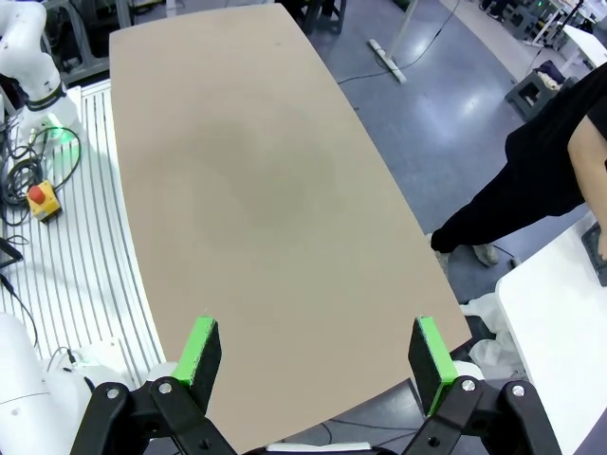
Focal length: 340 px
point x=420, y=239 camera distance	75.0 cm
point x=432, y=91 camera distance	234.9 cm
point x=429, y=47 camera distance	261.2 cm
